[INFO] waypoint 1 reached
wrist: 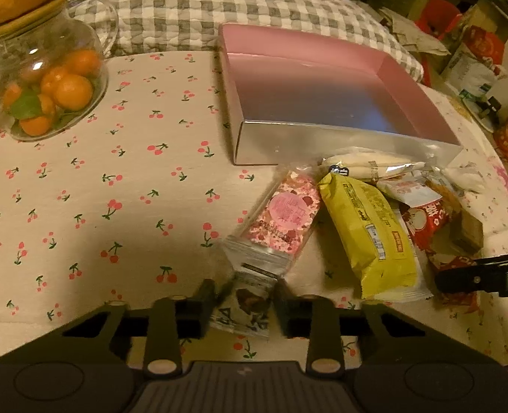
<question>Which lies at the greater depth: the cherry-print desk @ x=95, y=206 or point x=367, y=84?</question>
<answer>point x=367, y=84</answer>
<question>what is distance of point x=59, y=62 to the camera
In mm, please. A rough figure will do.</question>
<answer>around 193mm</answer>
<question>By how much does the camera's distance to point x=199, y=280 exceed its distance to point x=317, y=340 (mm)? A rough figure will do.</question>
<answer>around 104mm</answer>
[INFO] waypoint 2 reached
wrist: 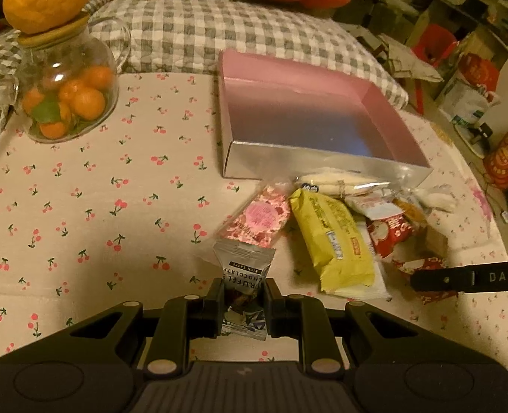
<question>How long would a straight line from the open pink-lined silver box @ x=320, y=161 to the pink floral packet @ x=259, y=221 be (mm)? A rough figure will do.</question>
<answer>around 90mm</answer>
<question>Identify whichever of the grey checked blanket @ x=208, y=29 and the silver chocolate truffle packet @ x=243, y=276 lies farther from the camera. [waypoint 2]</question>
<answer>the grey checked blanket</answer>
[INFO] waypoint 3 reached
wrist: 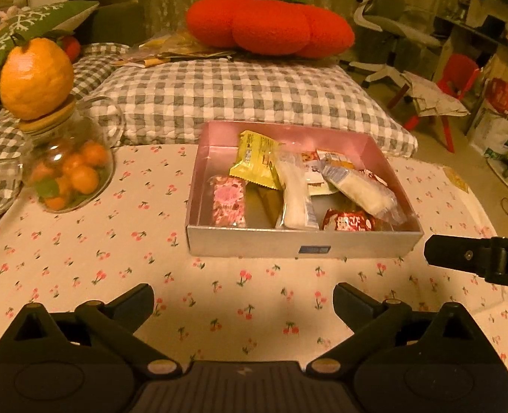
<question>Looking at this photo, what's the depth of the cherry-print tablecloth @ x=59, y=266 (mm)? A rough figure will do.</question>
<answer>around 252mm</answer>
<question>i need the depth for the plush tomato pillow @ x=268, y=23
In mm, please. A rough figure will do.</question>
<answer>around 418mm</answer>
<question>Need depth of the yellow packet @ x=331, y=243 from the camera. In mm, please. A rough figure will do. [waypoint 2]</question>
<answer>around 197mm</answer>
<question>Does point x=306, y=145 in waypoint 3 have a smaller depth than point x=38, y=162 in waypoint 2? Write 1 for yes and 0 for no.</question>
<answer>0</answer>
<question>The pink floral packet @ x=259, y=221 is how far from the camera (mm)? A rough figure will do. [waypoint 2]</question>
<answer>around 222mm</answer>
